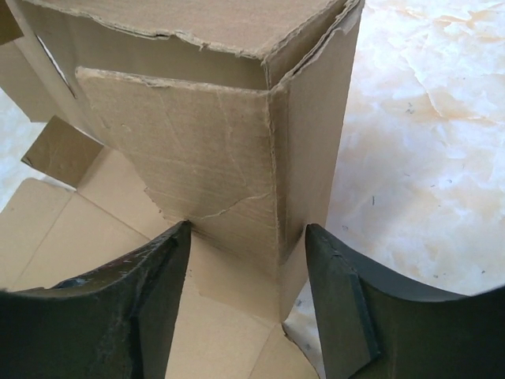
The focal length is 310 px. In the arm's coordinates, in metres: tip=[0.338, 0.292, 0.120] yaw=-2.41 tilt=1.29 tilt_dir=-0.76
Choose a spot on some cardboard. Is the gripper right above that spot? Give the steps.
Cardboard: at (219, 96)
Spot straight below the gripper: (244, 233)
Offset right in the picture ≈ 0.017 m (as if seen from straight overhead; perspective puts the point's pixel left of the landing spot)
Offset up in the picture ≈ 0.014 m
Picture right, in the arm's axes = (cos(yaw), sin(yaw)) = (cos(-2.41), sin(-2.41)) = (-0.744, -0.668)
Picture up, in the arm's axes = (-sin(yaw), cos(yaw)) = (0.668, -0.744)
Move = offset right × picture right + offset up × picture up = 0.017 × (-0.744, -0.668) + 0.014 × (0.668, -0.744) = (-0.003, -0.022) m
Goal = tip + move = (0.338, 0.292) + (-0.003, -0.022) = (0.335, 0.270) m
Distance to move = √((-0.003)² + (-0.022)²) = 0.022 m
Lined up (within 0.02 m)? 0.022 ≥ 0.02, so no
